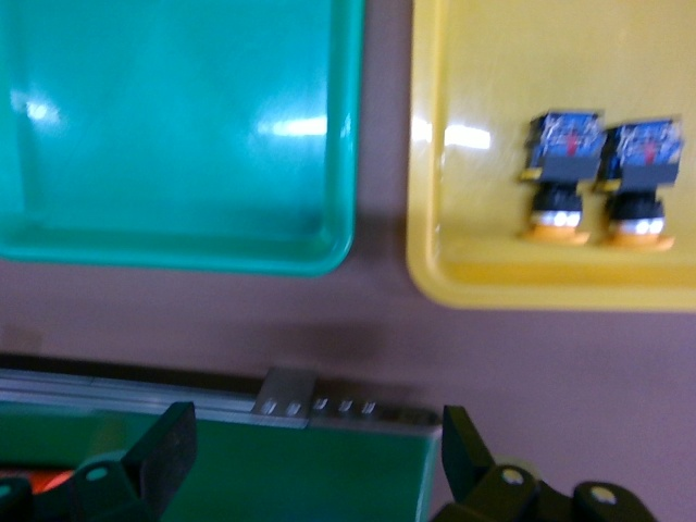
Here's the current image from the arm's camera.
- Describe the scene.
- Two shallow plastic trays lie side by side on a flat surface, one empty and the other holding two similar small parts. Black gripper fingers reach in from the bottom, over a green area with a metal rail along its edge.
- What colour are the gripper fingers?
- The gripper fingers are black.
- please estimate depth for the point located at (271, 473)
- The z-distance from the camera to the point located at (271, 473) is 25.0 centimetres.
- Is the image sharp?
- No, it looks somewhat soft and grainy.
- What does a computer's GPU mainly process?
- Graphics
